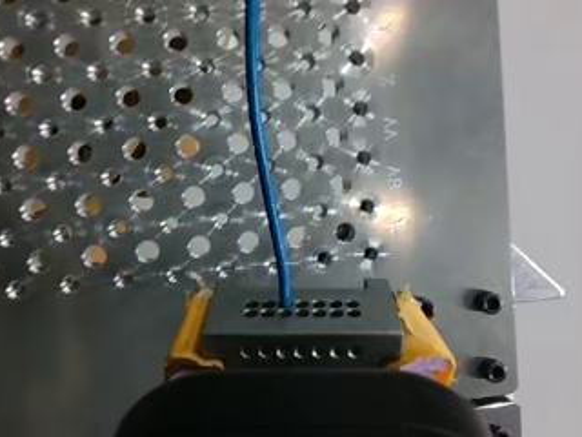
- Work out how much farther the black connector at (x=302, y=321) lies from the camera than the point at (x=450, y=412) does. In centimetres, please.
- 3.7 centimeters.
- Range to the point at (x=561, y=217)? In centimetres, please.
- 25.8 centimeters.
- Is the distance from the camera to the point at (x=539, y=339) greater than the distance to the point at (x=255, y=241)? (yes/no)
- Yes.
- Can you tell how far the point at (x=555, y=365) is from the camera? In centimetres, please.
- 26.2 centimeters.
- How far is the black connector at (x=302, y=321) to the point at (x=513, y=323)? In centimetres, please.
- 15.9 centimeters.
- What's the z-distance of the point at (x=513, y=323) from the camera? In centimetres, please.
- 23.8 centimeters.
- What's the depth to the point at (x=46, y=403)? In centimetres, please.
- 21.5 centimeters.
- How distant is the point at (x=255, y=241) from the point at (x=561, y=217)? In centimetres, please.
- 14.6 centimeters.
